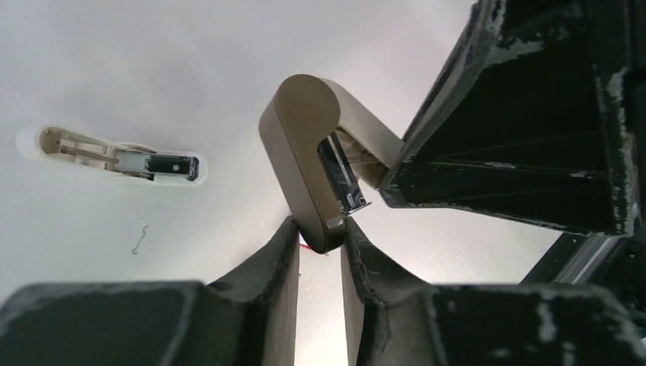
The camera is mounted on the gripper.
distance camera to point column 257, row 152: 27.7 cm
distance camera to the loose bent staple at column 139, row 238: 24.6 cm
distance camera to point column 219, row 125: 27.3 cm
distance camera to point column 187, row 149: 26.4 cm
